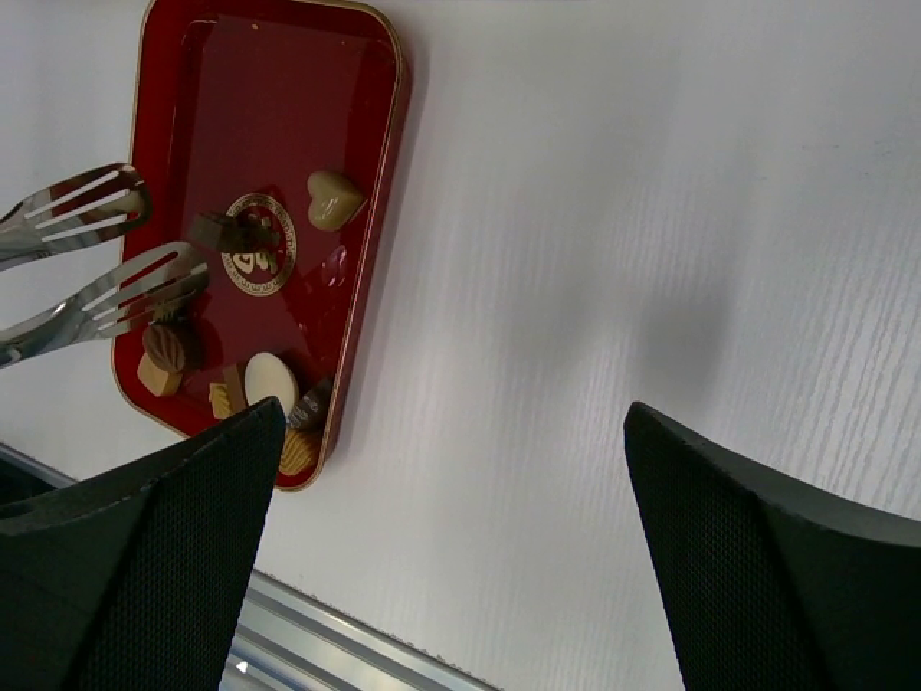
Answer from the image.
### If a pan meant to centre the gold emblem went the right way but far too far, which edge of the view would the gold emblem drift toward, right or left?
right

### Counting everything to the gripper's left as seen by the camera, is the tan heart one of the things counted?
yes

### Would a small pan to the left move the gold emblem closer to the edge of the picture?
no

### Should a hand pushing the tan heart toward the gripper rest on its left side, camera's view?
yes

